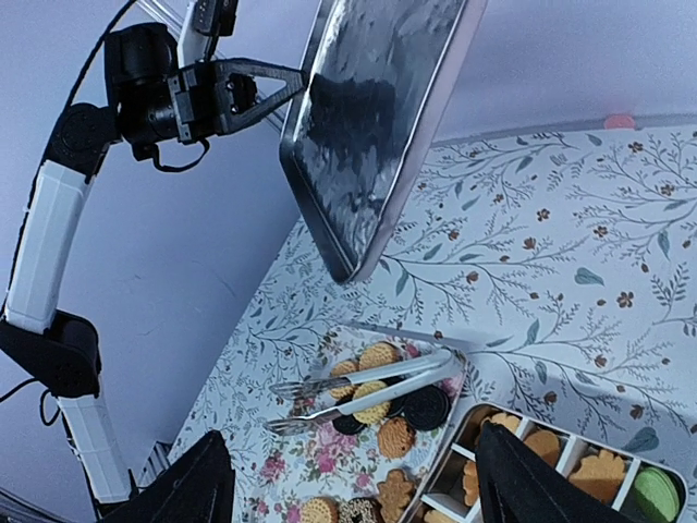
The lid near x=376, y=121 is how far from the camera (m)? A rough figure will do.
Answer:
~0.19 m
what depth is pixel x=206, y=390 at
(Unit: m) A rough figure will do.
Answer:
~0.63 m
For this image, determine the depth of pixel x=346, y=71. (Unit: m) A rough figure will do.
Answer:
~0.22 m
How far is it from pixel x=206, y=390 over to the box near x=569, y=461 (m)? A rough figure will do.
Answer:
~0.61 m
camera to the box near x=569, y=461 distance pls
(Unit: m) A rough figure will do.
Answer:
~0.20 m
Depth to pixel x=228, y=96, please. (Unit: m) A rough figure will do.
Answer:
~0.28 m
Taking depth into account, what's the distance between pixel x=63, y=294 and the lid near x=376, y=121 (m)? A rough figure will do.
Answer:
~0.64 m
